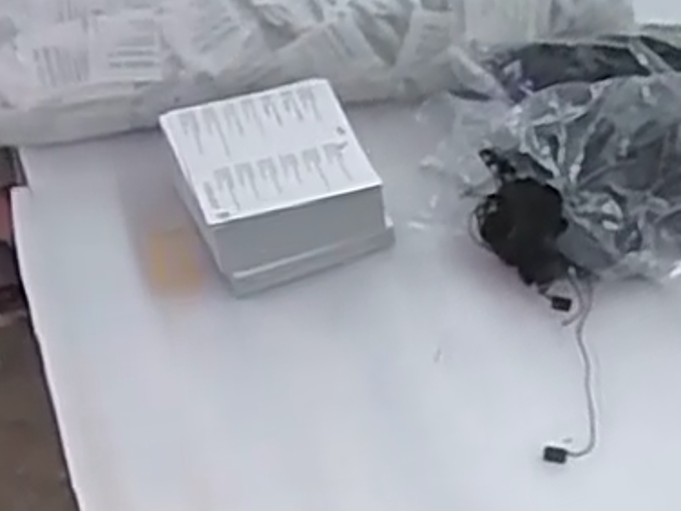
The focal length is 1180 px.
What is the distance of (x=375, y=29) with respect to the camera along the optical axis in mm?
671

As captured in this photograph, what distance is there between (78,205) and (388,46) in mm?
197

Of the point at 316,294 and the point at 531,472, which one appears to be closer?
the point at 531,472

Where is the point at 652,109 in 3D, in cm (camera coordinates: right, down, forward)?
(15.3, -7.1, 57.7)

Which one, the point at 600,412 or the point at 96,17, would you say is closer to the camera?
the point at 600,412

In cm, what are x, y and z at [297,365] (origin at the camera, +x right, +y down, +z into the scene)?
(-2.0, 5.4, 57.5)

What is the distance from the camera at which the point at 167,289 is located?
0.62m

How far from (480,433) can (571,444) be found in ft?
0.14

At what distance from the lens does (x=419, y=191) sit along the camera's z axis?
0.65m

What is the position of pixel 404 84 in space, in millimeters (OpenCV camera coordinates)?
(38, -100, 694)

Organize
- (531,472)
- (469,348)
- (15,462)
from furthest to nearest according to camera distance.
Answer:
1. (15,462)
2. (469,348)
3. (531,472)

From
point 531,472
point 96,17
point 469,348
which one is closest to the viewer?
point 531,472

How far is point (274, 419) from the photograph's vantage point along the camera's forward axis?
54.7cm

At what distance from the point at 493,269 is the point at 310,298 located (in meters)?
0.10

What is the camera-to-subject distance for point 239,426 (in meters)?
0.55

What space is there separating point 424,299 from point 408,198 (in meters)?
0.07

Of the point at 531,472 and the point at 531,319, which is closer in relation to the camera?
the point at 531,472

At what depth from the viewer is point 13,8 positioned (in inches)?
27.12

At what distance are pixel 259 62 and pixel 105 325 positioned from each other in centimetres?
17.3

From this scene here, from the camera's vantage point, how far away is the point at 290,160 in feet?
2.03

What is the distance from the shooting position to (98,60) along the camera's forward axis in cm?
66.8

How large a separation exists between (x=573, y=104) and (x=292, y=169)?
14.6cm

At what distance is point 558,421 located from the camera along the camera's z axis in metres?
0.54
